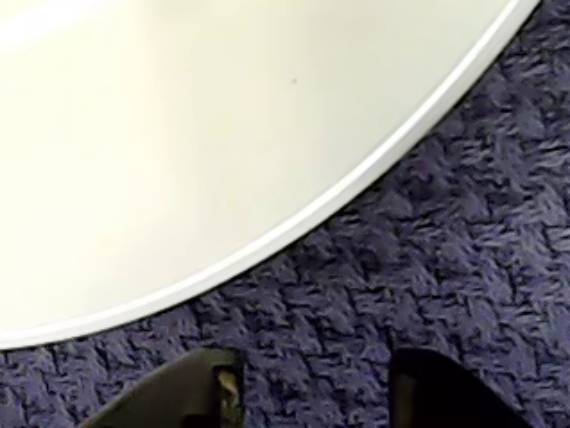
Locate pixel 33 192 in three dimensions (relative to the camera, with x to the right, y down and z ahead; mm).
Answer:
(-36, -3, 136)

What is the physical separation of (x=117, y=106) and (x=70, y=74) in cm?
1.0

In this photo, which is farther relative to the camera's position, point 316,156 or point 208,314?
point 208,314

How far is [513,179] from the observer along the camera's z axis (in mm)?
122

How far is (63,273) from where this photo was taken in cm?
13.1

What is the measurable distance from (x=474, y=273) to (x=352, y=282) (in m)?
0.018

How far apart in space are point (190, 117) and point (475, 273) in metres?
0.043

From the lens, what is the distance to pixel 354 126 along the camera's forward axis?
0.108 m

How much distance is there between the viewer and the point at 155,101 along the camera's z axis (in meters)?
0.128

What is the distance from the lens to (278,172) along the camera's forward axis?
0.115 m

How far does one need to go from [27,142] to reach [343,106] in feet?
0.173

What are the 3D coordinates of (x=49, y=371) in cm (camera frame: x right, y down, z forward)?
(-4.0, 2.7, 16.3)

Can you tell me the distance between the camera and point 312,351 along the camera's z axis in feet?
0.480

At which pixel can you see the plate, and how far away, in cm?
(158, 149), 12.6 cm

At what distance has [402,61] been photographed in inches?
4.08

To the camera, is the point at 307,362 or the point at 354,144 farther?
the point at 307,362

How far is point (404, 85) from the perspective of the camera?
4.06 inches
